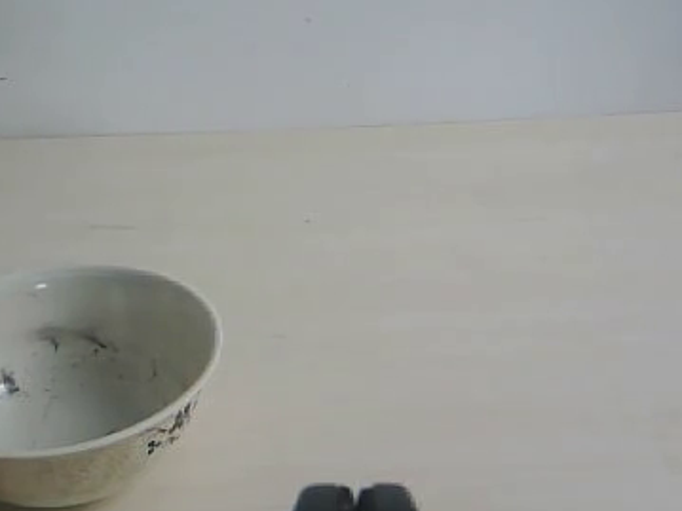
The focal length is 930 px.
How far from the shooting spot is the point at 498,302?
46.8 centimetres

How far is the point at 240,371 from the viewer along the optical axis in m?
0.415

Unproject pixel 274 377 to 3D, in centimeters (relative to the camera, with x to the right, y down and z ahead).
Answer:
(-2.9, 5.4, 41.1)

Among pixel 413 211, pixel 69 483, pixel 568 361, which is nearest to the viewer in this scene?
pixel 69 483

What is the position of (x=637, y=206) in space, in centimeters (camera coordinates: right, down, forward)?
(17.9, -3.0, 56.6)

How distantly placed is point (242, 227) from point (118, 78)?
176 mm

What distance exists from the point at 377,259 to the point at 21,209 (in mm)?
208

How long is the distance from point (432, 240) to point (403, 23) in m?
0.191

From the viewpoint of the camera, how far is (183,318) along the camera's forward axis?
38.7cm

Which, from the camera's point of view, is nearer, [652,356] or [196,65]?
[652,356]

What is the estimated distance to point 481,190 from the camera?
578mm

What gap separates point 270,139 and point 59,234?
0.173 meters

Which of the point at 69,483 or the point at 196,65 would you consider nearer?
the point at 69,483

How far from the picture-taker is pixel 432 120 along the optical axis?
681mm

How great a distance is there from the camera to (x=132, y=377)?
1.314 ft

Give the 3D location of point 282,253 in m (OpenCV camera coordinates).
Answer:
(-0.032, -0.001, 0.507)

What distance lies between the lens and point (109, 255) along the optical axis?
19.73 inches

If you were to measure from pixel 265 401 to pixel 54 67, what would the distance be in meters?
0.338

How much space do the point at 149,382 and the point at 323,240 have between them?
15.6cm

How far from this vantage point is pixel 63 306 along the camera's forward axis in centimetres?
40.4

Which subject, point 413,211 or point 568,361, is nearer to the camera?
point 568,361

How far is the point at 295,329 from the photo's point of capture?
17.52 inches

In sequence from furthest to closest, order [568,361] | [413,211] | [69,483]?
[413,211], [568,361], [69,483]
